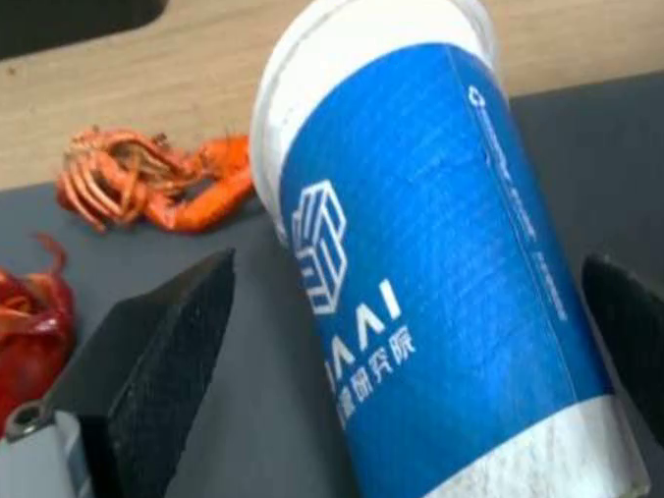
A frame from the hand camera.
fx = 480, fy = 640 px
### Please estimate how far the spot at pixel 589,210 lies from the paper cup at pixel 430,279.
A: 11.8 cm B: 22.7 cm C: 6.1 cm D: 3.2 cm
A

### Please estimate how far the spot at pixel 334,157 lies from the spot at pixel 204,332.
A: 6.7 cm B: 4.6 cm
B

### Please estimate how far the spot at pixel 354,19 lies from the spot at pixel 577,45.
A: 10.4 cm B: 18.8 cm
B

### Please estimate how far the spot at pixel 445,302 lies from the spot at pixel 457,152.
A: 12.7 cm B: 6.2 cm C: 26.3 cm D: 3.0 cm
D

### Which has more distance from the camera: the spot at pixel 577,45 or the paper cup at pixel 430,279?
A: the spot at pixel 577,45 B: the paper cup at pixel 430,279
A

